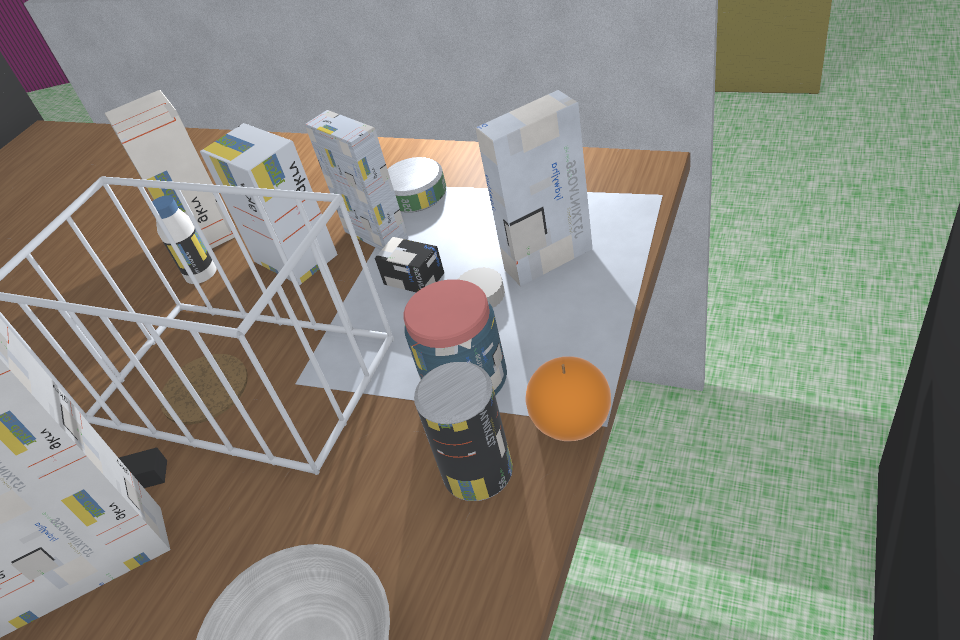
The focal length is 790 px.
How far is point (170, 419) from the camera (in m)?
0.847
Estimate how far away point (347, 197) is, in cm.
96.7
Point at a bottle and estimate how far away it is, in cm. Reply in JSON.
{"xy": [184, 240], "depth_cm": 97.1}
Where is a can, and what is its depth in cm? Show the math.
Position in the image: (464, 430)
Endpoints: (429, 443), (500, 420)
Size in the image = √((500 - 429)² + (443 - 420)²) = 75 px
True size ≈ 6.3 cm
Distance = focal length × true size / size in the image = 790 × 6.3 / 75 = 66.4 cm
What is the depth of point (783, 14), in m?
2.067
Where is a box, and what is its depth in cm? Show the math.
Position in the image: (409, 264)
Endpoints: (375, 258), (443, 272)
Size in the image = √((443 - 375)² + (272 - 258)²) = 69 px
True size ≈ 8.2 cm
Distance = focal length × true size / size in the image = 790 × 8.2 / 69 = 93.9 cm
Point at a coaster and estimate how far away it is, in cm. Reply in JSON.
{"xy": [204, 388], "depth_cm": 86.9}
